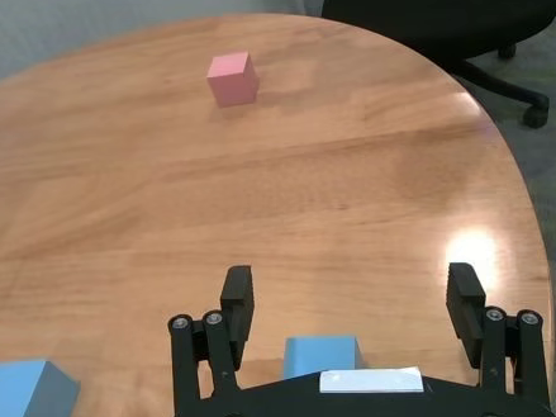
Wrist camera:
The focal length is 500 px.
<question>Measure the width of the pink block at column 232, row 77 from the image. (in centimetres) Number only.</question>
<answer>3.9</answer>
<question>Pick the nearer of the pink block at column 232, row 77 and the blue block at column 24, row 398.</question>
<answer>blue block</answer>
